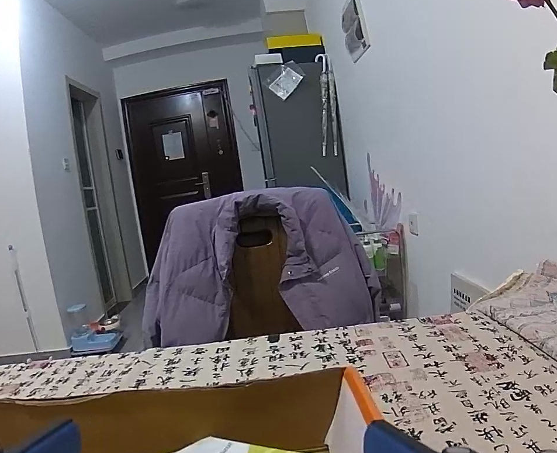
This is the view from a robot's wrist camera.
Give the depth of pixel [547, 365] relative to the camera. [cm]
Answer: 39.3 centimetres
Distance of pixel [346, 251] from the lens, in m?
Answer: 1.133 metres
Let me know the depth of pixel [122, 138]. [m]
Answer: 4.533 metres
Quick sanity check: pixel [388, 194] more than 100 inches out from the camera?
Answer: No
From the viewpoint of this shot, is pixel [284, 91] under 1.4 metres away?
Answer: No
